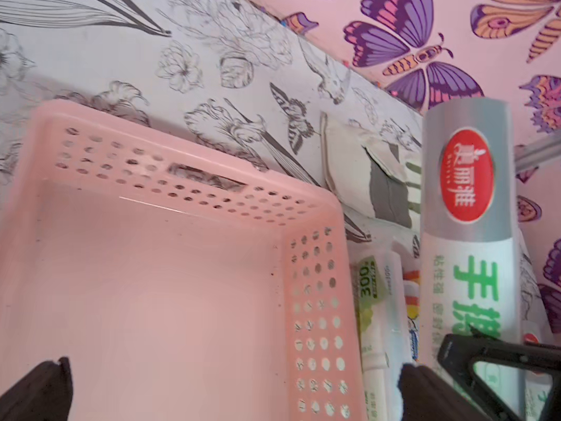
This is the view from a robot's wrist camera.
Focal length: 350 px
Say whether the pink basket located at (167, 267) is less than 0.5 metres from the pincer tips.
Yep.
